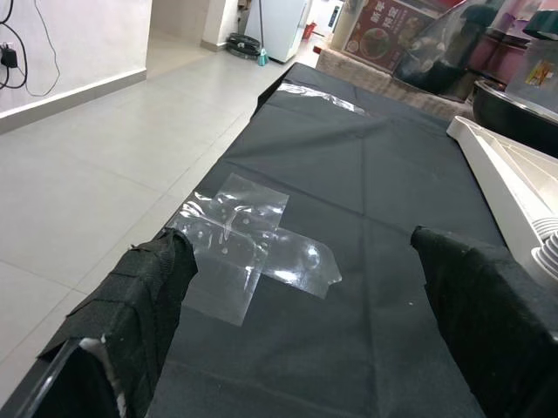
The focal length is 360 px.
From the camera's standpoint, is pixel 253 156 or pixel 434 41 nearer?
pixel 253 156

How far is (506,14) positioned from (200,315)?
1362 mm

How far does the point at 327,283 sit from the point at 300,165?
0.171 m

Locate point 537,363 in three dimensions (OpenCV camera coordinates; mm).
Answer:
(43, 26, 60)

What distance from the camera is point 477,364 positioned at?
0.246ft

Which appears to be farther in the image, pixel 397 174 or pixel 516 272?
pixel 397 174

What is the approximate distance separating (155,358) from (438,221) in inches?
14.64

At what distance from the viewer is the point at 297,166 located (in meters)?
0.389

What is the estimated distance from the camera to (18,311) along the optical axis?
84.4cm

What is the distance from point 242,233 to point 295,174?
12.3 cm

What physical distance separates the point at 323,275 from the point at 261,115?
0.286 m

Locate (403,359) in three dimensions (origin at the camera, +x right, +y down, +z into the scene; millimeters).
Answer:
(76, 94, 222)

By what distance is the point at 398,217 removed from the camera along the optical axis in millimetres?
369

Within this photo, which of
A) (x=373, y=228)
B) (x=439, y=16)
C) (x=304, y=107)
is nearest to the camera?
(x=373, y=228)

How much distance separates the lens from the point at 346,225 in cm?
32.5

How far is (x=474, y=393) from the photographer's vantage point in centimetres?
7.6

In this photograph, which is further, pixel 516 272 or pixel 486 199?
pixel 486 199

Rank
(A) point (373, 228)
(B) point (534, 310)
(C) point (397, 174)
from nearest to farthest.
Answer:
(B) point (534, 310)
(A) point (373, 228)
(C) point (397, 174)

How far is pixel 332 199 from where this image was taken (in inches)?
13.93

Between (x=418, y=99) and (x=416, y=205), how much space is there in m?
0.914

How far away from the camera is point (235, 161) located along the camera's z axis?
0.356 meters

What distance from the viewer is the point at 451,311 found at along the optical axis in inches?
3.33

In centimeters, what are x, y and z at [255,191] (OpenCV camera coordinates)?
(-2.4, -1.6, 32.4)
